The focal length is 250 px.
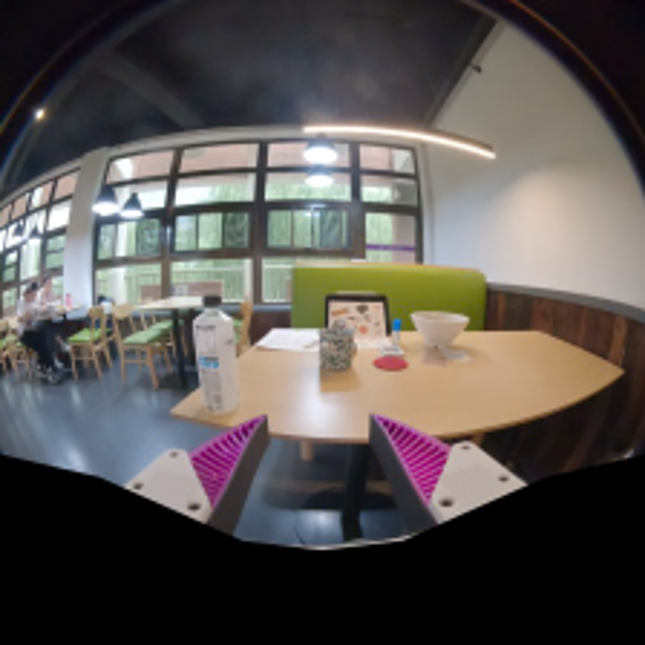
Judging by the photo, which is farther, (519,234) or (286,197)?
(286,197)

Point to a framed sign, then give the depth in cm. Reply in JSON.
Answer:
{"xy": [358, 312], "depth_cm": 97.2}

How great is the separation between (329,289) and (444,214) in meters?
2.085

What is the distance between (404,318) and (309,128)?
129.0cm

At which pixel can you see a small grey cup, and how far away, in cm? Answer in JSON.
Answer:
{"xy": [338, 349], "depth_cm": 58.0}

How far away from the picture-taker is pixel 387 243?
3.372m

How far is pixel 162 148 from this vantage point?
240.9 centimetres

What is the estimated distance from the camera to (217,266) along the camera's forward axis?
3.214 m

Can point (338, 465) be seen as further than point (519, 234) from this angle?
No

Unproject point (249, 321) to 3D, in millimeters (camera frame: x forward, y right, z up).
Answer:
(2187, -671, 1)

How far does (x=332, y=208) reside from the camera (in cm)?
325.4

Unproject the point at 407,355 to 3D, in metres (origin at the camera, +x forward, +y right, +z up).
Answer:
(0.691, 0.239, -0.099)

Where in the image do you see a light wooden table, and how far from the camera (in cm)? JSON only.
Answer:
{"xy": [462, 381], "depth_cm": 48.7}

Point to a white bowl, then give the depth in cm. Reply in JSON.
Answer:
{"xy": [439, 332], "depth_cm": 72.5}

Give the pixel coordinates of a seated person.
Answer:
(35, 312)

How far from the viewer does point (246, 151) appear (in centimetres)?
289.6

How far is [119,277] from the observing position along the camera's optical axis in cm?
277.6

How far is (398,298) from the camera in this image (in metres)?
1.503

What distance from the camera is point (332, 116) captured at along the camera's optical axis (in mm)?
2563

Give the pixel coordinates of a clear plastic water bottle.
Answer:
[214,355]

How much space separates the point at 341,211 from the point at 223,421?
11.136 feet

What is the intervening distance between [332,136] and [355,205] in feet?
3.723

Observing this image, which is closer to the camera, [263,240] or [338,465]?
[338,465]
